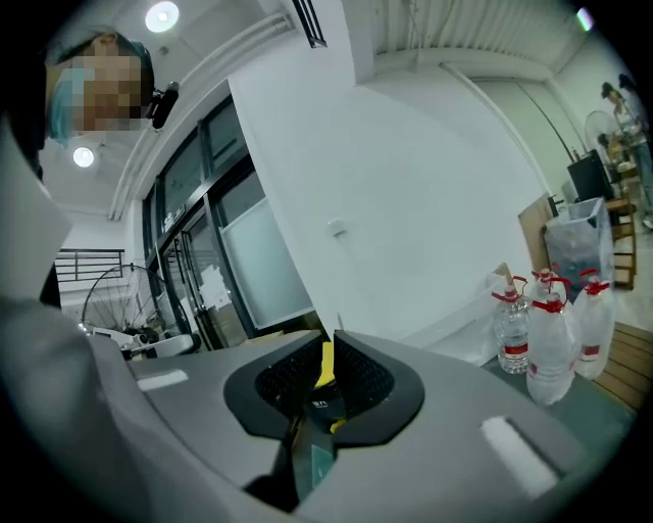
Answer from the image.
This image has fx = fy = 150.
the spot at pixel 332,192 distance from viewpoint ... 975 millimeters
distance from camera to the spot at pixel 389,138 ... 874 millimeters
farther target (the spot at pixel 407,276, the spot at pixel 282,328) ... the spot at pixel 282,328
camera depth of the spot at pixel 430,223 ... 843 millimeters
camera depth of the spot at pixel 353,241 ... 954 millimeters
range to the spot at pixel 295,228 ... 1036 millimeters
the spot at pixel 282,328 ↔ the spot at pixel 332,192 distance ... 1510 millimeters
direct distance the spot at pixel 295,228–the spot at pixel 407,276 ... 795 millimeters
